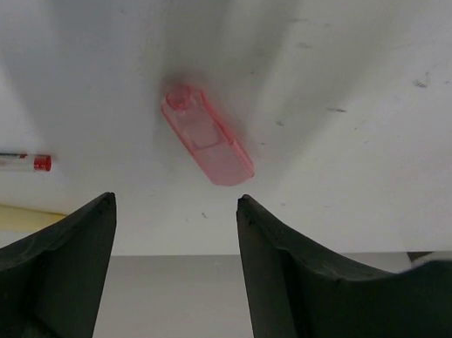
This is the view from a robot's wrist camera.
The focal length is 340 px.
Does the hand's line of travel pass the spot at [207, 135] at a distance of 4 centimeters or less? Yes
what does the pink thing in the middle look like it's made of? It looks like translucent plastic.
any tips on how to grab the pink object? Rotate the gripper to line up with its diagonal and close gently across its narrow sides.
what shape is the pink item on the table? It's a short, roughly rectangular block with a small rounded bit at one end.
